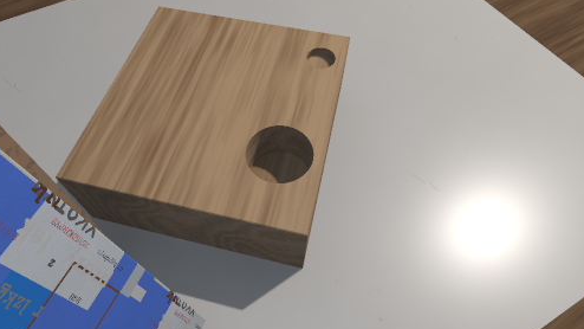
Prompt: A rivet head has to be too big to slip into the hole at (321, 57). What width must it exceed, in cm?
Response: 1.7 cm

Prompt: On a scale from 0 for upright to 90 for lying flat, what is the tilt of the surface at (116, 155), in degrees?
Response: 90°

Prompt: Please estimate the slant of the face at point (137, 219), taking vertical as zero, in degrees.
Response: 0°

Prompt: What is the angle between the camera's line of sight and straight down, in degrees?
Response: 30°

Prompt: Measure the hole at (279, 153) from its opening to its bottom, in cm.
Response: 2.6 cm

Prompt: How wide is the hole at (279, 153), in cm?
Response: 3.5 cm

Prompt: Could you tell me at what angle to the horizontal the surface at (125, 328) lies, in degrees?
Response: 77°

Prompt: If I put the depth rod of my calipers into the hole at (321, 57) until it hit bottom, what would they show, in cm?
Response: 0.6 cm

